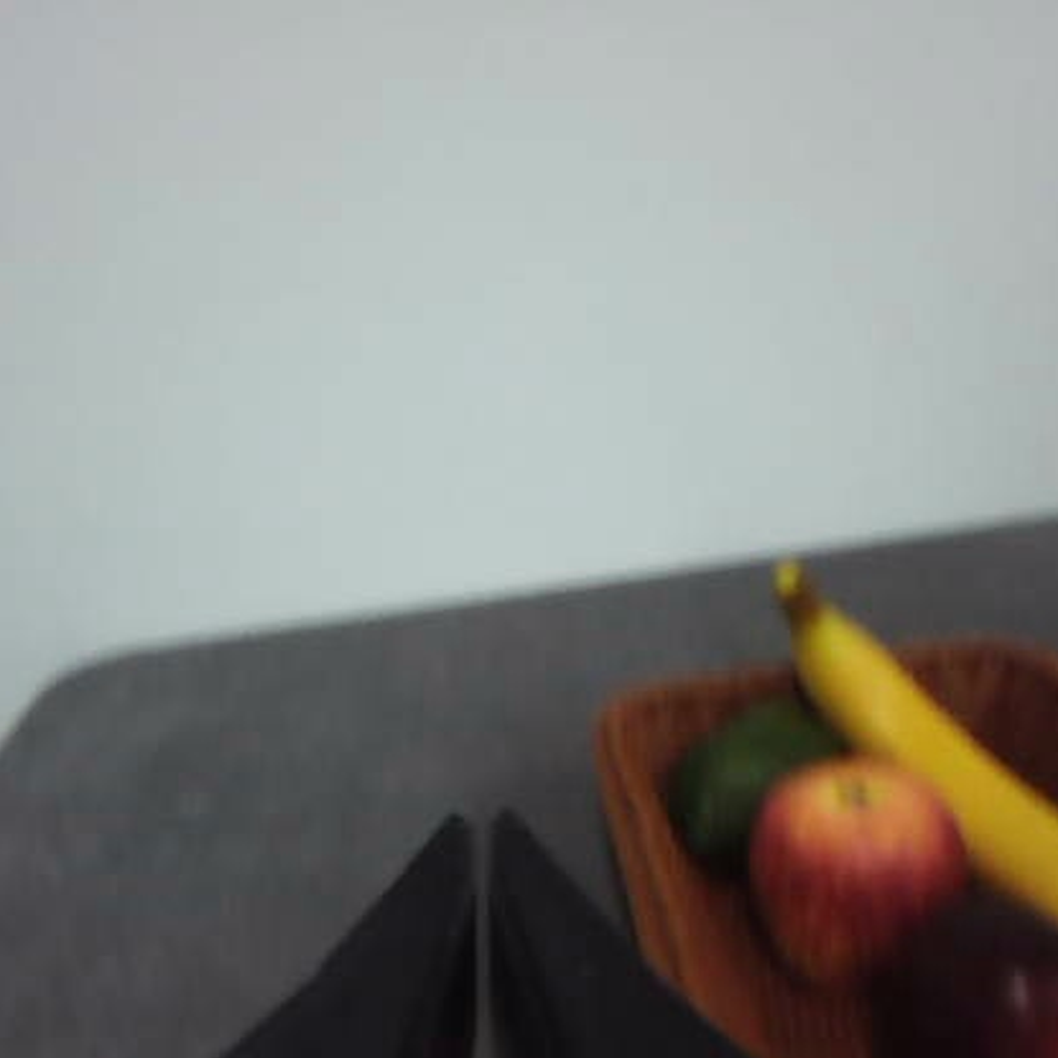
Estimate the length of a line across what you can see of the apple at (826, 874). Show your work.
True size: about 6.7 cm
Edges: (768, 923), (929, 789)
Size in pixels = sqrt((929 - 768)^2 + (923 - 789)^2) = 209 px
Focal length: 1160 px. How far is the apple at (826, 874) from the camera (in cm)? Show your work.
Depth = focal length * true size / size in pixels = 1160 * 6.7 / 209 = 37.2 cm
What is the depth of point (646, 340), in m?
0.71
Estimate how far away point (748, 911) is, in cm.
42.4
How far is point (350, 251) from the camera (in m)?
0.67
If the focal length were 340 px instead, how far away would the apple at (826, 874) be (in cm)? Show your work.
Depth = focal length * true size / size in pixels = 340 * 6.7 / 209 = 10.9 cm
